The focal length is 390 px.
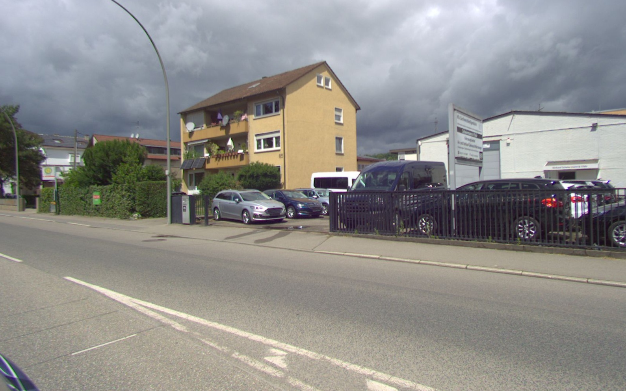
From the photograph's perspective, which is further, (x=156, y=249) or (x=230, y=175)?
(x=230, y=175)

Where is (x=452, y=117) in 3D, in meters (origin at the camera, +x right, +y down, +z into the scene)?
(3.82, -2.07, 10.57)

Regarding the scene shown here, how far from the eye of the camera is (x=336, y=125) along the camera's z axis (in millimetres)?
35393

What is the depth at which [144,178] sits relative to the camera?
22.9 meters

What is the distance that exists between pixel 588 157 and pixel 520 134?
4.43 m

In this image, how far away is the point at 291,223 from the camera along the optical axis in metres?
17.4

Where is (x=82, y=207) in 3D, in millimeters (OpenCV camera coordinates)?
(-15073, 762, 26369)

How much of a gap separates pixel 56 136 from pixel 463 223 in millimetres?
89068

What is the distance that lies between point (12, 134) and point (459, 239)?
4864cm

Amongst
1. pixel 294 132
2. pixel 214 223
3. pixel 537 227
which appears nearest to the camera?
pixel 537 227

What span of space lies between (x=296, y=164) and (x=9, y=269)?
24.1 meters

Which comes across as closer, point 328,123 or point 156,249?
point 156,249

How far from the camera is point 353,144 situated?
123ft

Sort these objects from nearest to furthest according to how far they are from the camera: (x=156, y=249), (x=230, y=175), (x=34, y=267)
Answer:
(x=34, y=267), (x=156, y=249), (x=230, y=175)

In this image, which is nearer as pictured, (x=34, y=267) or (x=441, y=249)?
(x=34, y=267)

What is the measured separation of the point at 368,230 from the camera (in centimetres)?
1196

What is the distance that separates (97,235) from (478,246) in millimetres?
13239

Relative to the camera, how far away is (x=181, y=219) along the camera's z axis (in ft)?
60.8

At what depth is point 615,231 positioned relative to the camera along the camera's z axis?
8.59 metres

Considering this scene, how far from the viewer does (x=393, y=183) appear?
13281mm

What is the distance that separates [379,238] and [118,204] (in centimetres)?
1713

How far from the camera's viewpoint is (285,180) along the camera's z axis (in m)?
30.9

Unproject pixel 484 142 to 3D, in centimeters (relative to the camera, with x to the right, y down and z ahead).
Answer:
(560, -169, 1258)
